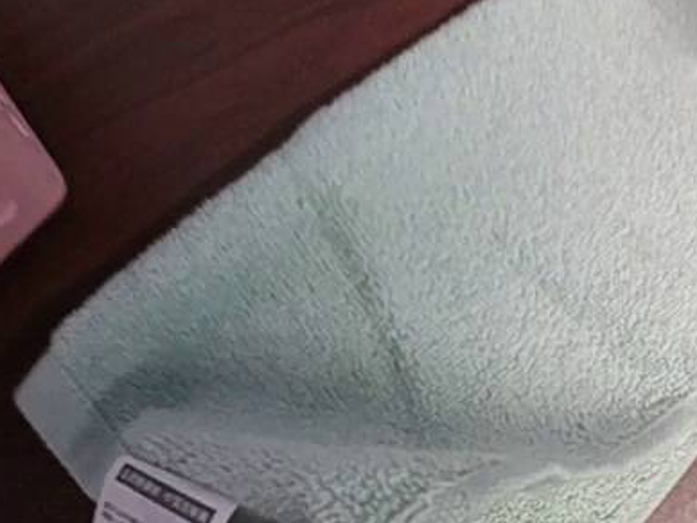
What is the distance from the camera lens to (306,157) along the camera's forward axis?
152 mm

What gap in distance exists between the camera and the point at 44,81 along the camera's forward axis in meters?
0.16

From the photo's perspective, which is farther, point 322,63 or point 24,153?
point 322,63

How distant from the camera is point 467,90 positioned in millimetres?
156

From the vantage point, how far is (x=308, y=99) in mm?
159

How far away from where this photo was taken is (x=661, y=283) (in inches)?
5.70

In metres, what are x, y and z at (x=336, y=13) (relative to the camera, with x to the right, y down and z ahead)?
(-0.003, -0.072, 0.165)

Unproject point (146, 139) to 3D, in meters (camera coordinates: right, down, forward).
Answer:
(-0.055, -0.033, 0.157)

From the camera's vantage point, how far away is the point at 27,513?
136 millimetres

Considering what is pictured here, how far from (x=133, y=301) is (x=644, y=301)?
0.13 meters

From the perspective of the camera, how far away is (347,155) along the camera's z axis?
0.497 feet

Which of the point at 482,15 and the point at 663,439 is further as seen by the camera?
the point at 482,15

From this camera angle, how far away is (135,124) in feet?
0.52

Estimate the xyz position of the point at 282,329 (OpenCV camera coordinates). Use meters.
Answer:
(-0.016, 0.016, 0.143)

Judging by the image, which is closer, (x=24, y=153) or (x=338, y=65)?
(x=24, y=153)

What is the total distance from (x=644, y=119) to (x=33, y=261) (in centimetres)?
17.5

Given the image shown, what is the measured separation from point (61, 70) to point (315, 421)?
0.12m

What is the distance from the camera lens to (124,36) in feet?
0.54

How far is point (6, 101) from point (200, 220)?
6.4 cm

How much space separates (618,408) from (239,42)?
142mm

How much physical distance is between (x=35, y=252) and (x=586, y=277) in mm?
146
